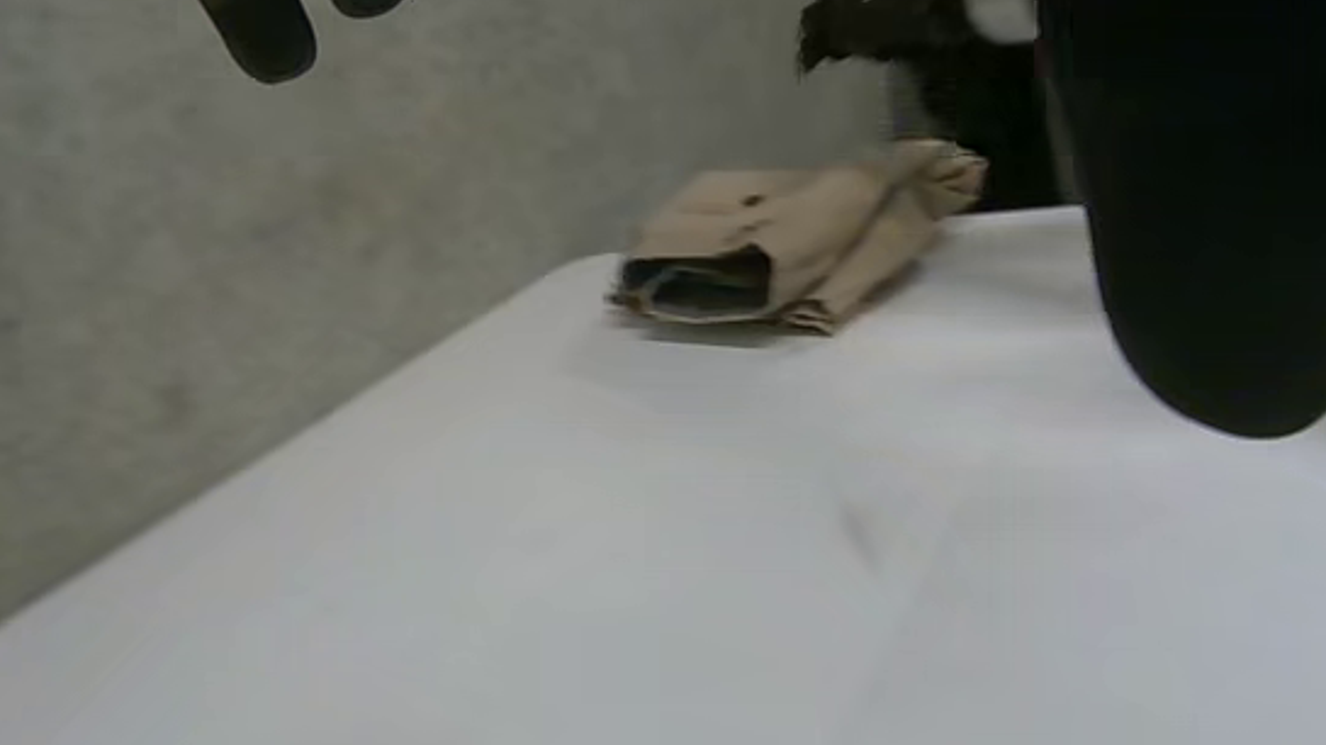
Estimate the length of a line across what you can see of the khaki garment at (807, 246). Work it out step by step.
Actual size ≈ 23.1 cm
Edge pixels: (618, 278), (934, 225)
Size in pixels = √((934 - 618)² + (278 - 225)²) = 320 px
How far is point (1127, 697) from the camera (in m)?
0.29
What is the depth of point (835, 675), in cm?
34.0
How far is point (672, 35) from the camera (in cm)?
120.3
